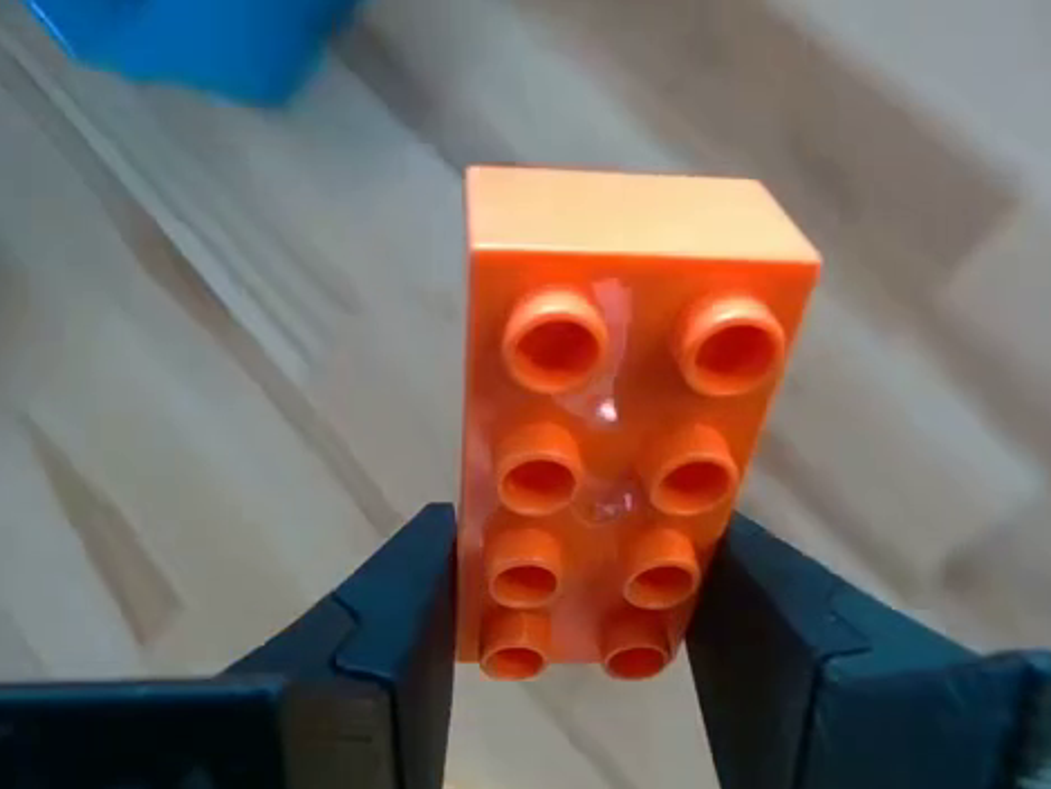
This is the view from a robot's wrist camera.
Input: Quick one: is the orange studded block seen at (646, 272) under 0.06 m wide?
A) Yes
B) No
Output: A
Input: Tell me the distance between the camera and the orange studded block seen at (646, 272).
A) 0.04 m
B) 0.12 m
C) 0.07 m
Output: C
